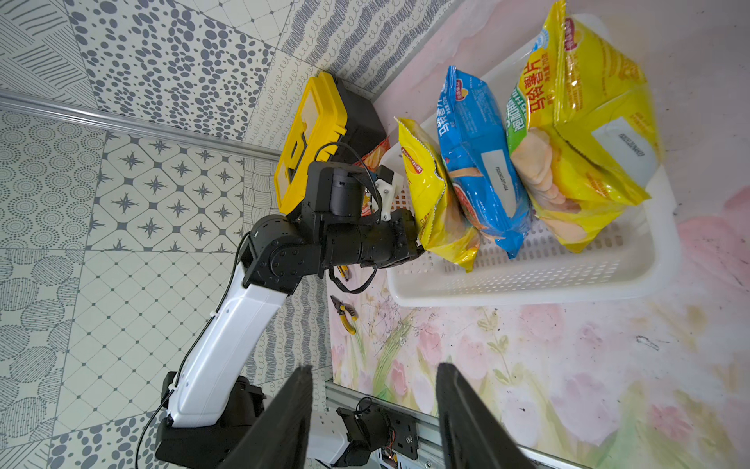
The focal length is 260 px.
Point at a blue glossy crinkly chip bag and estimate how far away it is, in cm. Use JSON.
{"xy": [490, 192], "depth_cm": 23.0}
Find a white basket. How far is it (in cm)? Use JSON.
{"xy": [639, 271], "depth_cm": 22.3}
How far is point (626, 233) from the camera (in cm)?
29.8
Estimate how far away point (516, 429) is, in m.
0.383
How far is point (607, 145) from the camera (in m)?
0.191
